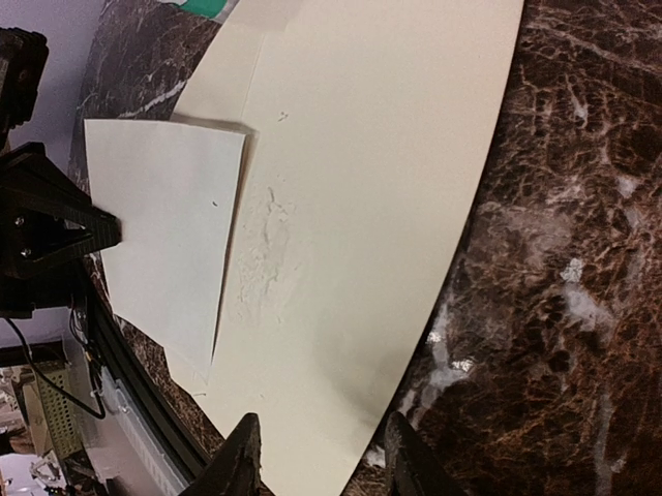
**Question:** What's the depth to the spot at (340, 371)? I need it in cm. Answer in a sentence.
**Answer:** Measured from the camera, the spot at (340, 371) is 11.6 centimetres away.

**Question:** Of the spot at (565, 304) and the spot at (423, 414), is the latter farther from the camera?
**Answer:** yep

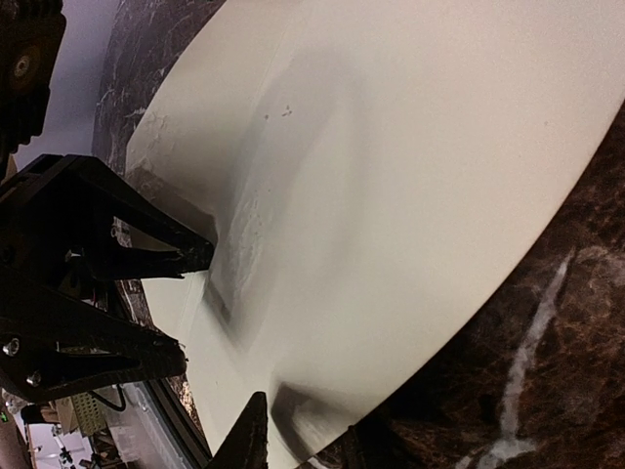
**Question:** What's the depth to the spot at (223, 239)? I need it in cm. Answer in a sentence.
**Answer:** Measured from the camera, the spot at (223, 239) is 14.2 centimetres away.

**Question:** Of the spot at (190, 52) and the spot at (362, 309), is the latter farther from the camera?
**Answer:** nope

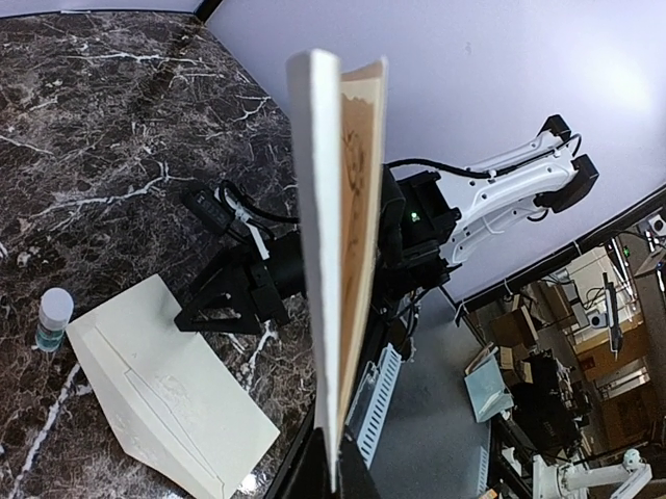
**Question:** What's the depth to the spot at (396, 296)? I need it in cm. Answer in a sentence.
**Answer:** Measured from the camera, the spot at (396, 296) is 65.9 centimetres away.

**Question:** Of the spot at (80, 59) and the spot at (271, 114), is the latter farther from the camera?
**Answer:** yep

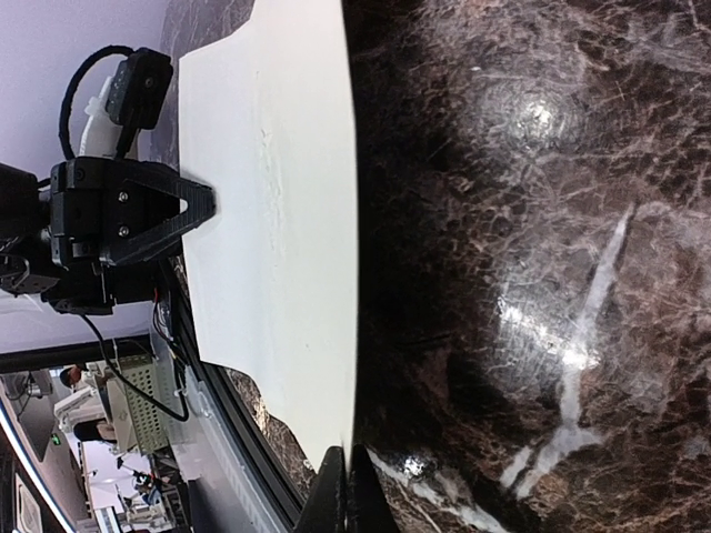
**Question:** What's the depth to the spot at (259, 48)? I need it in cm. Answer in a sentence.
**Answer:** Measured from the camera, the spot at (259, 48) is 15.5 centimetres away.

**Question:** Of the spot at (513, 18) and the spot at (403, 99), is the latter farther from the camera?
**Answer:** yep

